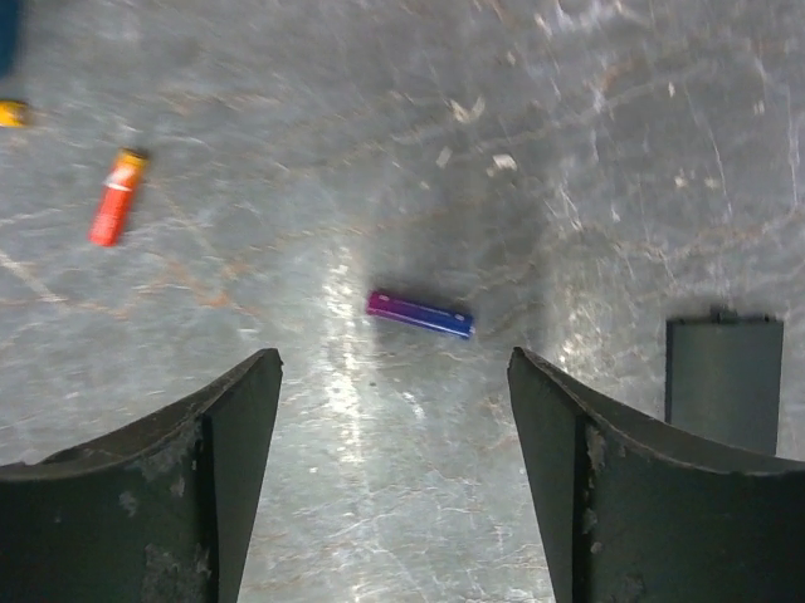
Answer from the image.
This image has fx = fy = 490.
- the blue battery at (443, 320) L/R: Right.
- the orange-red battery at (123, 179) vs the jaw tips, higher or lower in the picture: Higher.
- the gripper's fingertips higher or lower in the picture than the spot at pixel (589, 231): Lower.
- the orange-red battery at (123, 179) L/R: Left.
